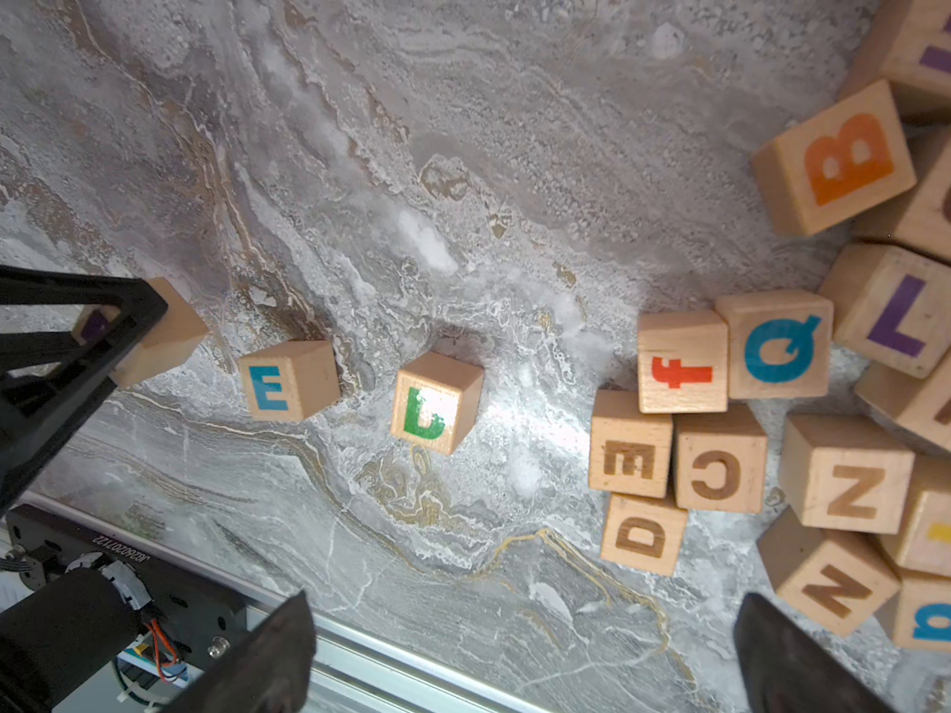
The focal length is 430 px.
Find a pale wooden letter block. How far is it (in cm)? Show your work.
Pixel: (834, 166)
Endpoints: (811, 118), (859, 212)
Span in the image = sqrt((859 - 811)^2 + (212 - 118)^2) = 106 px
Actual span: about 2.9 cm
Distance = focal length * actual span / span in the image = 430 * 2.9 / 106 = 11.8 cm
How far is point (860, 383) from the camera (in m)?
0.161
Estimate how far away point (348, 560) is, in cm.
25.7
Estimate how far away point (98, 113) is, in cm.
21.2
